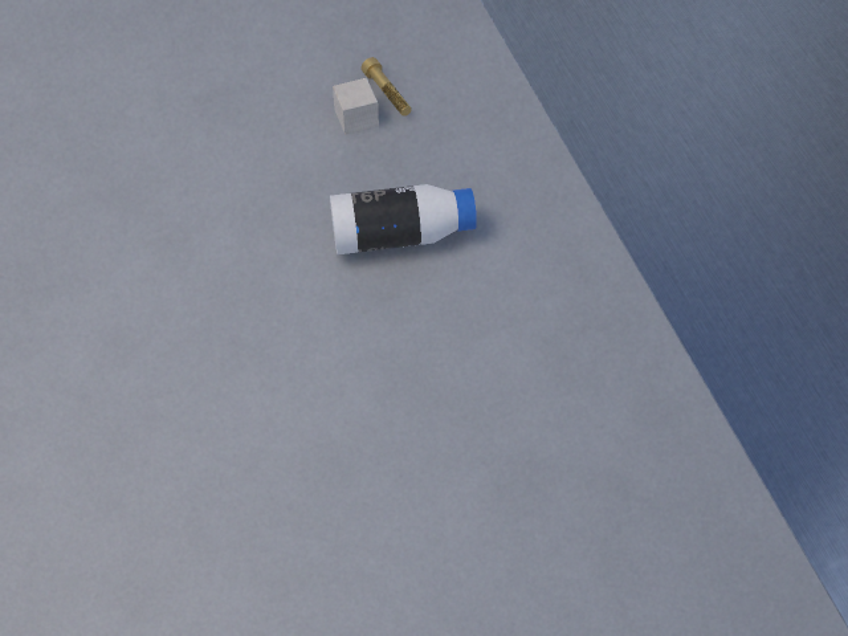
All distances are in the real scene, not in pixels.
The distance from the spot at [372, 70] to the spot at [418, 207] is 17.2 cm.
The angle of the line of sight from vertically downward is 34°.
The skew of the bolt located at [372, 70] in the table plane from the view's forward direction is 31°.
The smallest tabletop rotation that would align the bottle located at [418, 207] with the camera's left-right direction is 9°.
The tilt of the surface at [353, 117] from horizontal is 90°.
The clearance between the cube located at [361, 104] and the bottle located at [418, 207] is 8.4 cm.
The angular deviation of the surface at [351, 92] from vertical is 90°.
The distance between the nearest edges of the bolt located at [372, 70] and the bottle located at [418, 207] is 9.3 cm.
